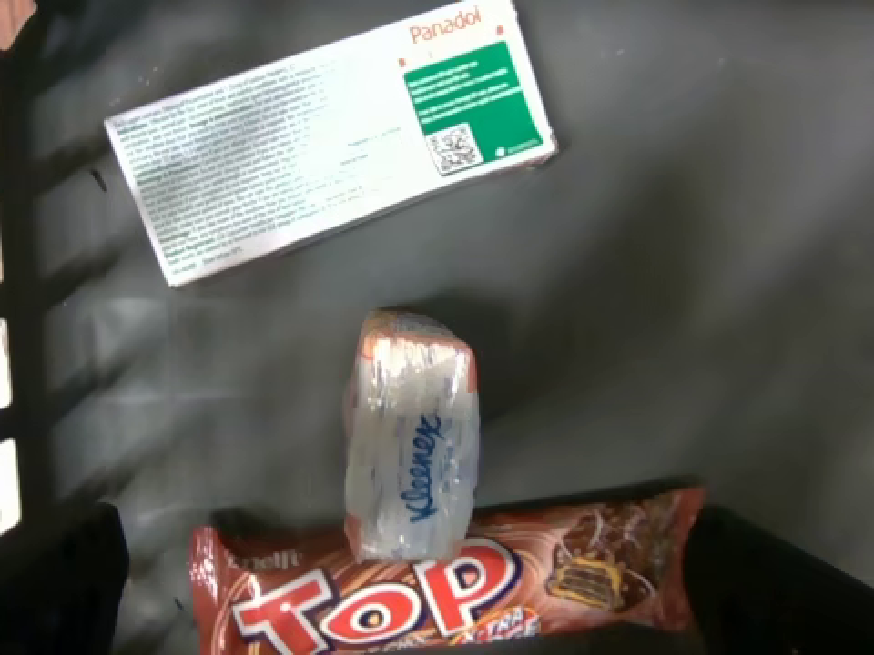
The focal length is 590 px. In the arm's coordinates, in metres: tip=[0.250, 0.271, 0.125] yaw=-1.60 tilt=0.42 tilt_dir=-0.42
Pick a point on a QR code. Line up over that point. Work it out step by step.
QR code: at (452, 144)
Where the gripper would land: (360, 442)
Offset right in the picture ~ 0.029 m
Offset up in the picture ~ 0.083 m
Picture right, in the arm's axes = (cos(yaw), sin(yaw)) = (cos(-1.60), sin(-1.60)) = (-0.029, -1.000)
Picture up, in the arm's axes = (-sin(yaw), cos(yaw)) = (1.000, -0.029)
Move = offset right * picture right + offset up * picture up = 0.029 * (-0.029, -1.000) + 0.083 * (1.000, -0.029) = (0.082, -0.031) m
Target = tip + move = (0.250, 0.271) + (0.082, -0.031) = (0.332, 0.240) m
Distance to move = sqrt(0.082**2 + (-0.031)**2) = 0.088 m
Lined up before moving (within 0.02 m)? 0.088 >= 0.02, so no
